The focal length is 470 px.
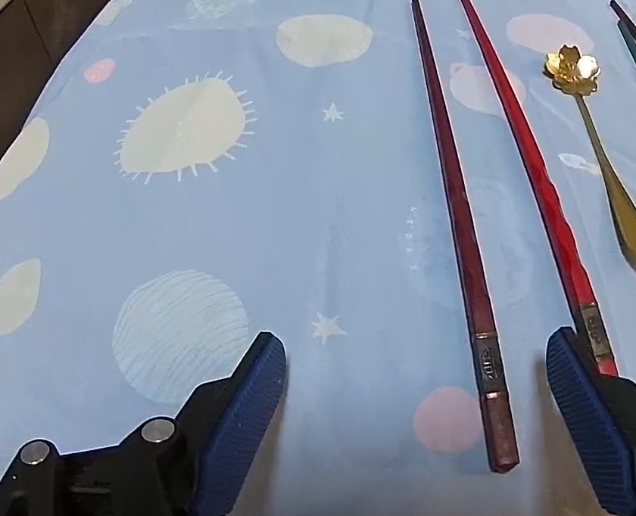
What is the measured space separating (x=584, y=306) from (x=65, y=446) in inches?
6.88

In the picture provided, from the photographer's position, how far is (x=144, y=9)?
0.274 m

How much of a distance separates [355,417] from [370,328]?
0.091 ft

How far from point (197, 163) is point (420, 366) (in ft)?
0.390

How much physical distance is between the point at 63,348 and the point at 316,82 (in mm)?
155

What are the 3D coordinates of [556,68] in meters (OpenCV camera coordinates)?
(0.109, -0.088, 0.183)

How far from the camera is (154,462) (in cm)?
7.4

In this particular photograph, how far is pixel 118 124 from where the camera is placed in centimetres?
20.8

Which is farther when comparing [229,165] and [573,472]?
[229,165]

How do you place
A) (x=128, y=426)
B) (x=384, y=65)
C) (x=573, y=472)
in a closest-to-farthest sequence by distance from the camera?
(x=573, y=472) → (x=128, y=426) → (x=384, y=65)

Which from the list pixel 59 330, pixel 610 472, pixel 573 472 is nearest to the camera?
pixel 610 472

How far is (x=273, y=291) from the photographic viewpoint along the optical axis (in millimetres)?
151

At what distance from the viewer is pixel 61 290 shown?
6.41 inches

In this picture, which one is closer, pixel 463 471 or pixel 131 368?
pixel 463 471

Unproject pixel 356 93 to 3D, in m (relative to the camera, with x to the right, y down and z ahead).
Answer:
(0.015, -0.072, 0.196)

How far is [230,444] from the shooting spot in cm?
8.8

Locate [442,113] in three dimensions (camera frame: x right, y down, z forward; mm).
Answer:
(51, -60, 182)

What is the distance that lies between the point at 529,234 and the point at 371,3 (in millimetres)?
171

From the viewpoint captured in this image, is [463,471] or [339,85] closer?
[463,471]

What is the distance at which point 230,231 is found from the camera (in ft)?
0.544

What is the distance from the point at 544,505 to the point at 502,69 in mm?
182

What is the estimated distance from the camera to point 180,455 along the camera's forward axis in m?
0.079

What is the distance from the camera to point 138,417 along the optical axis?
134 millimetres
